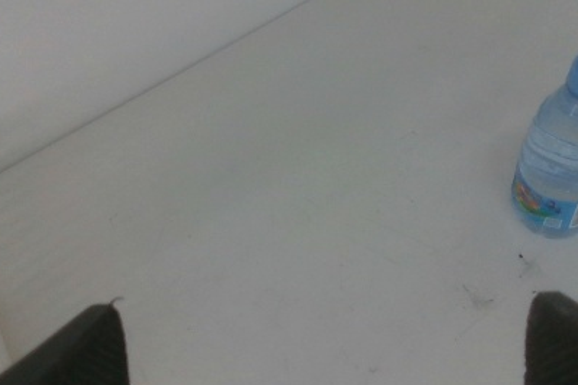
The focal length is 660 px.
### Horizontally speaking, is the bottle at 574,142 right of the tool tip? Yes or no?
Yes.

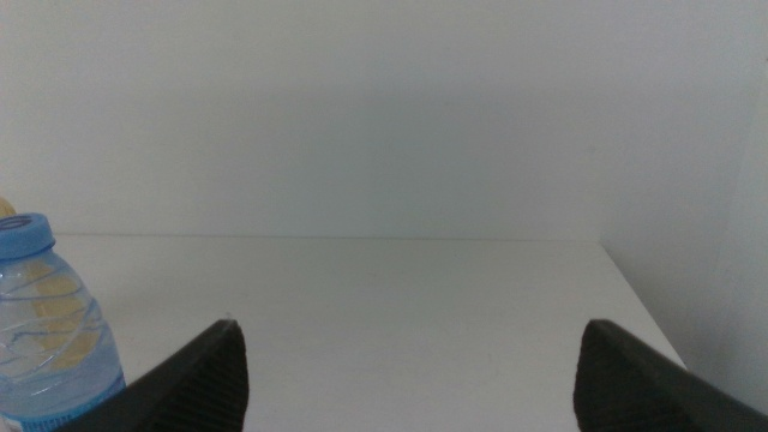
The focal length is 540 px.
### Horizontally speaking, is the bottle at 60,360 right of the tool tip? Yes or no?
No.

